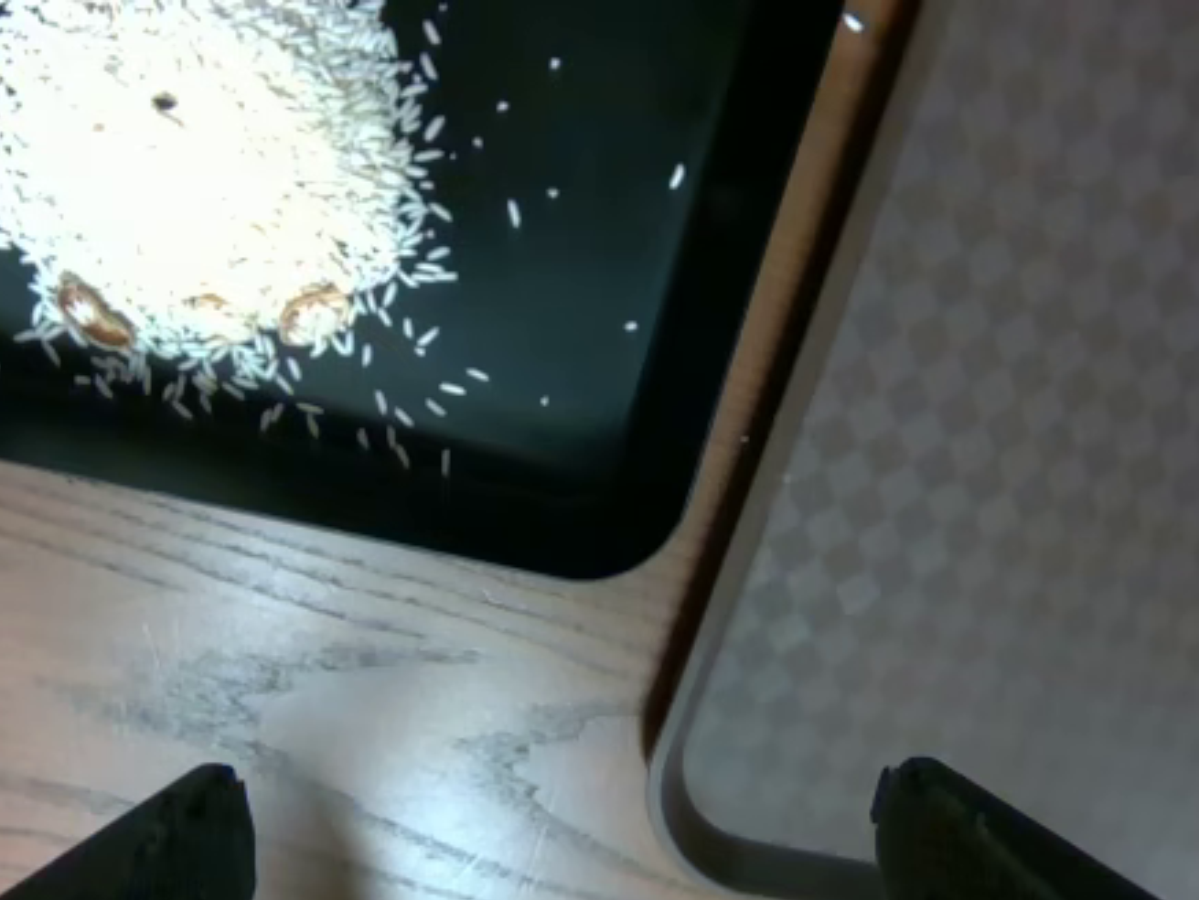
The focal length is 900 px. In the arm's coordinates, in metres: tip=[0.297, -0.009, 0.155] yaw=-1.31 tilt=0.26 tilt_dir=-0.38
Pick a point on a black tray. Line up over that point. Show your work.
Black tray: pixel (681, 83)
Spot straight below the gripper: (464, 475)
Offset right in the picture ≈ 0.058 m
Offset up in the picture ≈ 0.104 m
Picture right, in the arm's axes = (cos(yaw), sin(yaw)) = (cos(-1.31), sin(-1.31)) = (0.258, -0.966)
Picture up, in the arm's axes = (-sin(yaw), cos(yaw)) = (0.966, 0.258)
Move = offset right × picture right + offset up × picture up = 0.058 × (0.258, -0.966) + 0.104 × (0.966, 0.258) = (0.115, -0.029) m
Goal = tip + move = (0.297, -0.009) + (0.115, -0.029) = (0.412, -0.038) m
Distance to move = √(0.115² + (-0.029)²) = 0.119 m
Lined up already (within 0.02 m)? 0.119 ≥ 0.02, so no
